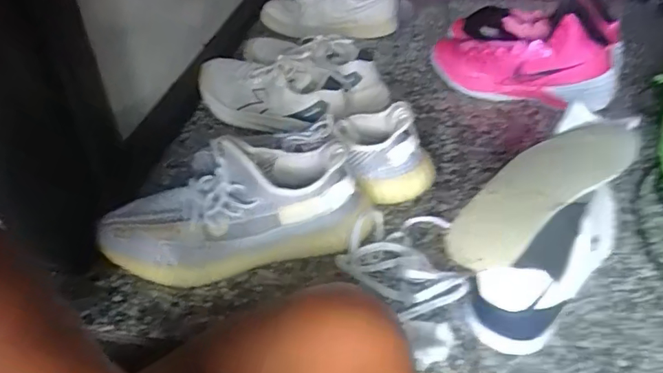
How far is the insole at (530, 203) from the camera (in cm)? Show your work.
Endpoints: (452, 260), (620, 121)
Real size ≈ 22.1 cm
Apparent size = √((620 - 452)² + (260 - 121)²) = 218 px
Focal length ≈ 500 px
Distance from the camera = focal length × real size / apparent size = 500 × 22.1 / 218 = 50.7 cm
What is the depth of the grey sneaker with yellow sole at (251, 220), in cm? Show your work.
Endpoints: (97, 238), (354, 177)
Real size ≈ 29.1 cm
Apparent size = √((354 - 97)² + (238 - 177)²) = 264 px
Distance from the camera = focal length × real size / apparent size = 500 × 29.1 / 264 = 55.1 cm
